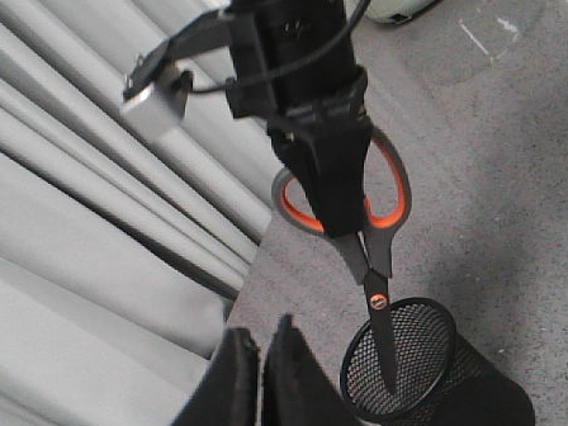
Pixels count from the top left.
How do the spot at pixel (x=547, y=271) and the scissors at (x=377, y=296) compare, which is closer to the camera?
The scissors at (x=377, y=296).
If you measured straight from the spot at pixel (x=435, y=235) to the bucket at (x=465, y=411) with a ruler, what would you get in mm?
249 millimeters.
What distance is the bucket at (x=465, y=411) from the camera at in mm?
382 millimeters.
is the spot at pixel (x=555, y=232) behind the spot at pixel (x=377, y=250) depth-wise
Write 1 for yes and 0 for no.
1
The scissors at (x=377, y=296) and the spot at pixel (x=519, y=94): distance in mm?
369 millimeters.
For this image, determine the depth of the spot at pixel (x=421, y=145). Use mm.
728 millimeters.
How far back from the lens is the spot at pixel (x=143, y=351) in mm?
718 millimeters.
